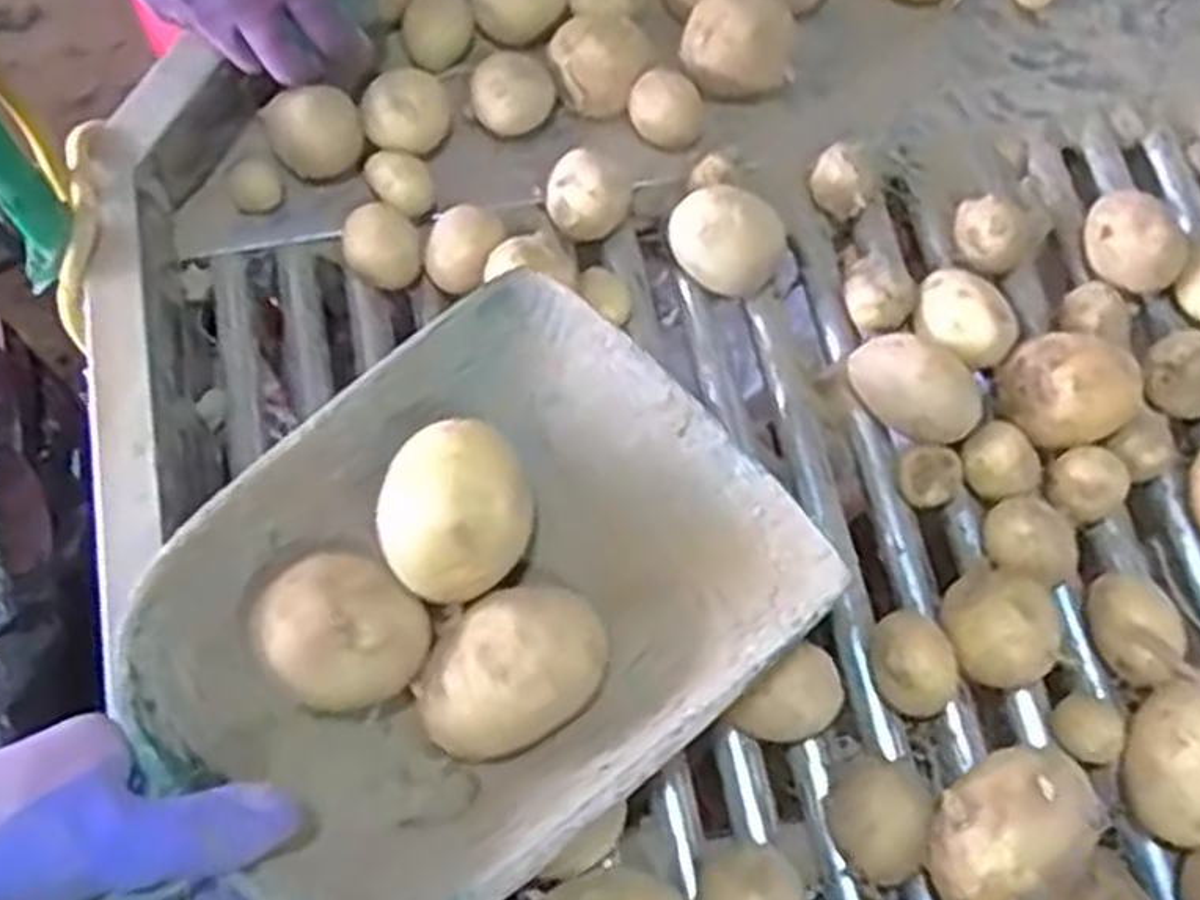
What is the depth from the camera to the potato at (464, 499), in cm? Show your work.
Edge pixels: (454, 418), (454, 605)
Real size parallel to the image plane ≈ 6.8 cm
Size in pixels = 605 − 418 = 187 px
Focal length ≈ 1180 px
Depth = focal length × real size ÷ size in pixels = 1180 × 6.8 ÷ 187 = 42.9 cm
